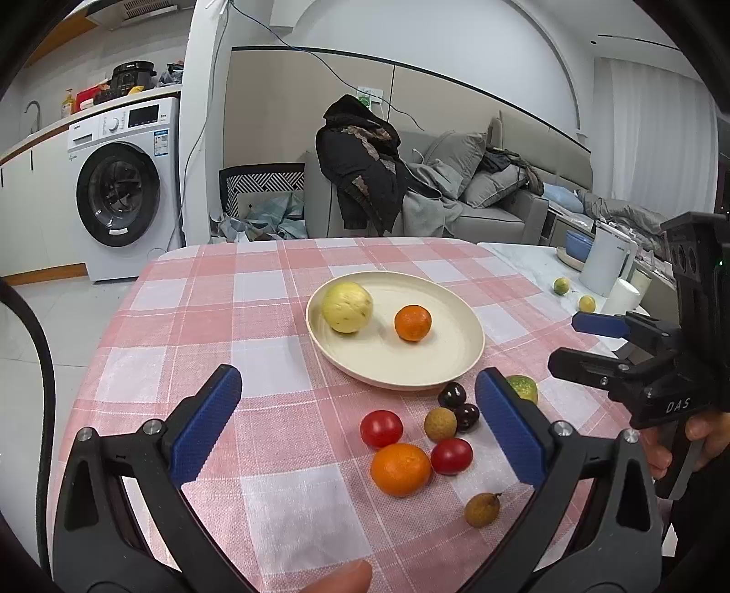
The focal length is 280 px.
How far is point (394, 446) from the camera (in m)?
0.165
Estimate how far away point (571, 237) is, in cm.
84.0
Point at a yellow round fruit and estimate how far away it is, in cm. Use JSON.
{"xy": [347, 307], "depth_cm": 27.6}
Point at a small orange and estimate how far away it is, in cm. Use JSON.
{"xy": [412, 323], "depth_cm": 28.0}
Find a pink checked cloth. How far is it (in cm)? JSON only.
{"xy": [256, 319], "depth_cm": 30.3}
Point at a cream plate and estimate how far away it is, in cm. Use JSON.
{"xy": [438, 365], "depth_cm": 26.9}
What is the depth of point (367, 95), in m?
1.431
